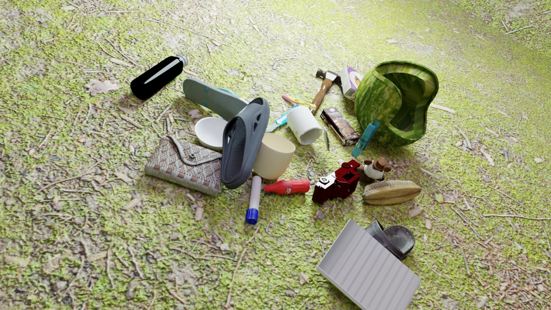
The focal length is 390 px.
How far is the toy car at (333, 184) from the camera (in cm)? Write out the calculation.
Edge pixels: (312, 197), (359, 164)
True size across the line of sight ≈ 15.2 cm
Size in the image = √((359 - 312)² + (197 - 164)²) = 57 px
Distance = focal length · true size / size in the image = 390 · 15.2 / 57 = 104.0 cm
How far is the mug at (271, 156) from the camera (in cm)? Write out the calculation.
Edge pixels: (281, 136), (266, 179)
True size across the line of sight ≈ 11.8 cm
Size in the image = √((281 - 266)² + (179 - 136)²) = 46 px
Distance = focal length · true size / size in the image = 390 · 11.8 / 46 = 100.0 cm
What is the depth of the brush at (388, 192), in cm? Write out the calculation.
Edge pixels: (362, 197), (421, 188)
True size across the line of sight ≈ 16.5 cm
Size in the image = √((421 - 362)² + (197 - 188)²) = 60 px
Distance = focal length · true size / size in the image = 390 · 16.5 / 60 = 107.2 cm
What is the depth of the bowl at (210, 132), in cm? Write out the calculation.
Edge pixels: (211, 116), (211, 149)
True size across the line of sight ≈ 8.7 cm
Size in the image = 149 - 116 = 33 px
Distance = focal length · true size / size in the image = 390 · 8.7 / 33 = 102.8 cm
